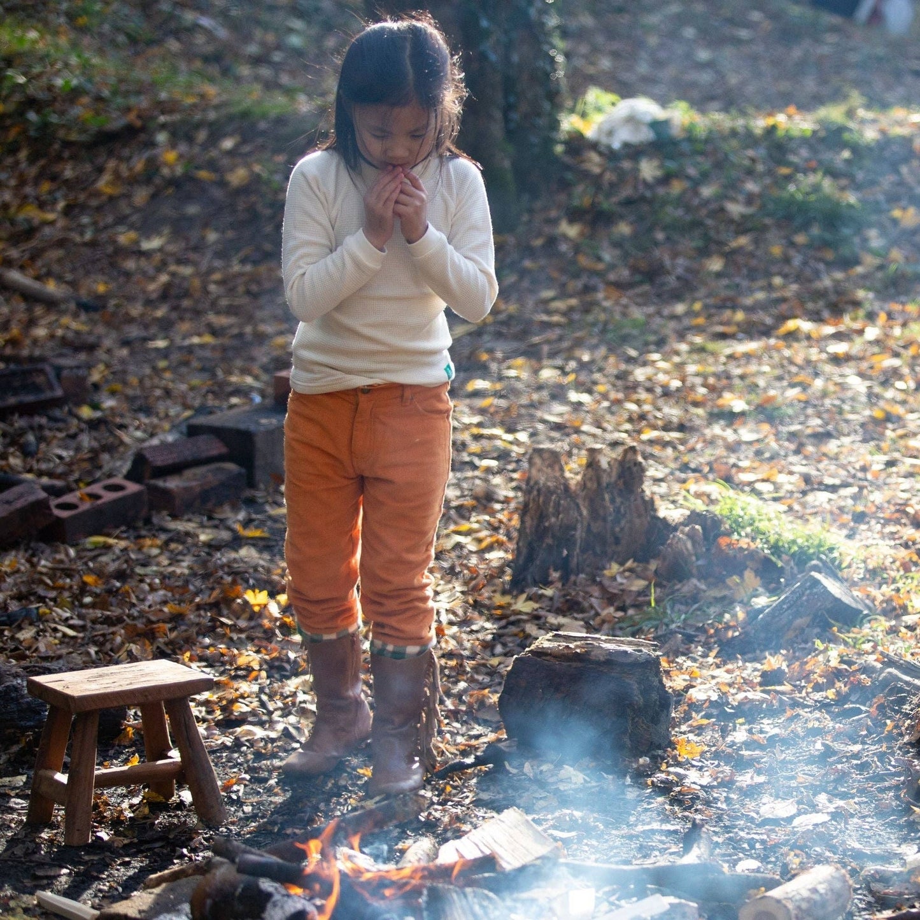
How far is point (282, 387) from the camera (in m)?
5.914
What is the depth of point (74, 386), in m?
6.758
